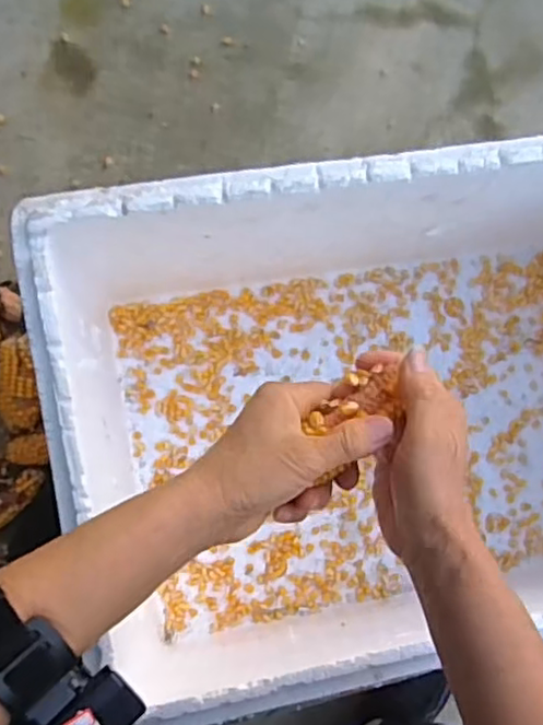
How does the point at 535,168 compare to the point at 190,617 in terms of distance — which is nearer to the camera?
the point at 535,168

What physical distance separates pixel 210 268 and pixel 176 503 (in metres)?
0.45

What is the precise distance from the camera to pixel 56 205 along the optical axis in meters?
0.62

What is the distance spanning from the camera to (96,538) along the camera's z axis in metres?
0.34

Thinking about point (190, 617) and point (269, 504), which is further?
point (190, 617)

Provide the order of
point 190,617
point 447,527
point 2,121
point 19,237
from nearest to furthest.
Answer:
1. point 447,527
2. point 19,237
3. point 190,617
4. point 2,121

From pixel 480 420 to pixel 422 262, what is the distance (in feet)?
0.67

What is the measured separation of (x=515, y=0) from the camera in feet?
3.26

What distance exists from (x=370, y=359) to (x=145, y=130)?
618mm

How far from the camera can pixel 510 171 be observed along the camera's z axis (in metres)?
0.65

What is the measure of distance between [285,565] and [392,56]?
0.66 meters

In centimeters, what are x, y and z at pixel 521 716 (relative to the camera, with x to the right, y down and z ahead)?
(12.7, 18.0, 32.7)

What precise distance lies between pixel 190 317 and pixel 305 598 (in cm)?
35.2

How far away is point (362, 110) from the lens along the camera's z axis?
3.112 ft

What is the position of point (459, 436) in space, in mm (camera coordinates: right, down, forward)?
(106, 42, 385)

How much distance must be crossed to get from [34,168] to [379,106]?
433 millimetres

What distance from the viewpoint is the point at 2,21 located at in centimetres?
96.6

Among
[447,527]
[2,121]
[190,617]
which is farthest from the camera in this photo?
[2,121]

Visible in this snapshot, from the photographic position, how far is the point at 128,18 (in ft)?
3.16

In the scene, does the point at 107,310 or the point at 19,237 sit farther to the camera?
the point at 107,310

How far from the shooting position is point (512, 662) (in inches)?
13.34

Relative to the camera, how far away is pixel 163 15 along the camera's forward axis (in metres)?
0.97

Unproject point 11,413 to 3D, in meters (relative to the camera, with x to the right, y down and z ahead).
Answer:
(-0.291, 0.064, 0.837)
